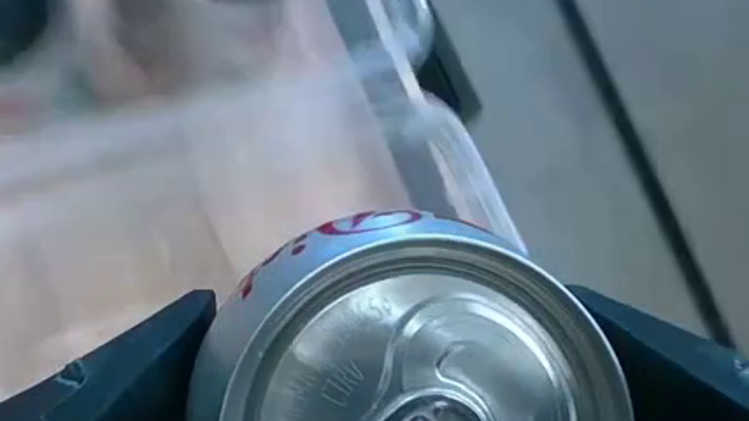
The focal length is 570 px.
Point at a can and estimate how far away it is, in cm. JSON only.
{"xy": [413, 416], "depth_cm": 8.0}
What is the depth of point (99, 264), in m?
0.34
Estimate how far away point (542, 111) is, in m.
1.48
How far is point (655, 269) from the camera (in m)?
1.46
